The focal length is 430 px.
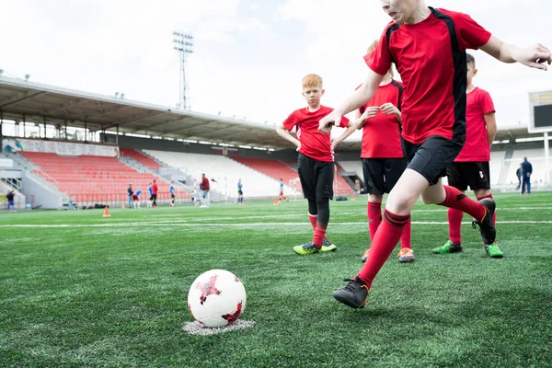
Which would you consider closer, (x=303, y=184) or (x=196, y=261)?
(x=196, y=261)

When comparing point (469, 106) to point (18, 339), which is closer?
point (18, 339)

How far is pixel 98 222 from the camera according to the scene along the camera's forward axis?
12.0m

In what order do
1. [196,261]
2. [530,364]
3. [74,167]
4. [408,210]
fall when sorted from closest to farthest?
[530,364] → [408,210] → [196,261] → [74,167]

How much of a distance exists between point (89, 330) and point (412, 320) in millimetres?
1646

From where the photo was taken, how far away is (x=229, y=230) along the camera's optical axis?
25.6 ft

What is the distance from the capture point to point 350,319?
225 cm

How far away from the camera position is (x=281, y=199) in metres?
34.5

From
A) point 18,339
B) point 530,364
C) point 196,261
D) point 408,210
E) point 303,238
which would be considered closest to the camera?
point 530,364

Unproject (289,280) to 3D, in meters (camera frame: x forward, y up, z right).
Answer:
(3.28, -0.73, 0.10)

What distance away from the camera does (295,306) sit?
2.51m

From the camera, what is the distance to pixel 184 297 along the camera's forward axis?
286cm

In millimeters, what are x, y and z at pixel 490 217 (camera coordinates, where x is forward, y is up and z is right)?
(3863, -300, 1919)

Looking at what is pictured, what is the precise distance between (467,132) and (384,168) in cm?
95

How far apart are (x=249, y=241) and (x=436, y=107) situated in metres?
3.67

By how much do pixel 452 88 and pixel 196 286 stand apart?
1987 mm

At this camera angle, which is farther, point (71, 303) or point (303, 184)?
point (303, 184)

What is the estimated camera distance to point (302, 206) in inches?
764

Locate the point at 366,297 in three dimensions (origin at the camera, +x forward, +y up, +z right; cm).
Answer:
(241, -63, 50)

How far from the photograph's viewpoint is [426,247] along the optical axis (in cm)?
472

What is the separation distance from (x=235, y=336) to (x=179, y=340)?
26 centimetres

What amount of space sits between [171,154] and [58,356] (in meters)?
42.1

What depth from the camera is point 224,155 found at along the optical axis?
1892 inches
